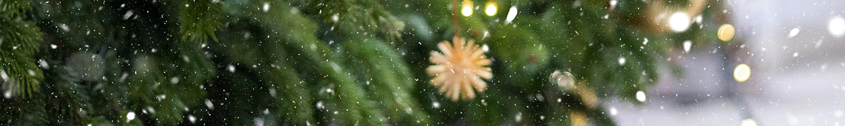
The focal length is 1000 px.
Which one's nearer, the spot at <2, 0> or the straw star ornament? Tell me briefly.
Should be the spot at <2, 0>.
Which of the spot at <288, 30> or the spot at <450, 56> is the shorter distance from the camera? Tell me briefly.
Looks like the spot at <288, 30>.
How far away does the spot at <105, 21> sit from the point where this was shot (cm)? Tell me briefly.
The spot at <105, 21> sits about 93.8 centimeters away.
